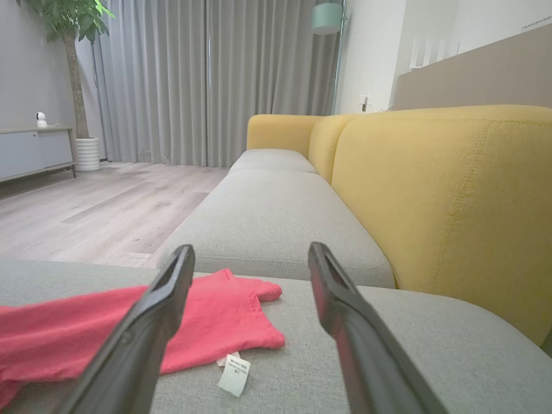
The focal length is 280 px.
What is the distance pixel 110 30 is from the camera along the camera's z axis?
3358mm

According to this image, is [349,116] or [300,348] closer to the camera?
[300,348]

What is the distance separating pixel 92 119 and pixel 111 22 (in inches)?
46.40

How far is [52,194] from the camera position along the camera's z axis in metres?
2.12

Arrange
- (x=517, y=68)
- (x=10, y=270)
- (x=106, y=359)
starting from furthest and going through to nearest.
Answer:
(x=517, y=68)
(x=10, y=270)
(x=106, y=359)

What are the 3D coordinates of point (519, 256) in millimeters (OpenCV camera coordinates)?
(445, 92, 542)

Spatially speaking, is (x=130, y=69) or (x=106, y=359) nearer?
(x=106, y=359)

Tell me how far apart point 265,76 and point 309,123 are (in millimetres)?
1187

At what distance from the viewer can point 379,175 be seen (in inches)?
35.10

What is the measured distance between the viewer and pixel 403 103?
5.242 feet

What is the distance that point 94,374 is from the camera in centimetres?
5.4

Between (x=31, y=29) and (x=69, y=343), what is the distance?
141.44 inches

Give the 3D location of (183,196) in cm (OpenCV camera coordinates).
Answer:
(-76.1, -8.9, 228.2)

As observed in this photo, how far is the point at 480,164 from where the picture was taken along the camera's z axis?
0.52 meters

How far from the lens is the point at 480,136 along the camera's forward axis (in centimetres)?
53.2

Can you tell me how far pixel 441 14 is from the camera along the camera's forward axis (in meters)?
1.61

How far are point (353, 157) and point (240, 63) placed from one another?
2819 mm

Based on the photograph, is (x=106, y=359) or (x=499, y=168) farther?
(x=499, y=168)

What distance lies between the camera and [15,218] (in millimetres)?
1591

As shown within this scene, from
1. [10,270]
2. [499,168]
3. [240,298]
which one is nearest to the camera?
[240,298]

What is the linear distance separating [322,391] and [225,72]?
3765 mm

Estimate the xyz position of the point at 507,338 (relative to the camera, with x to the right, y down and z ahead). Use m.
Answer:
(0.316, 0.180, 0.392)
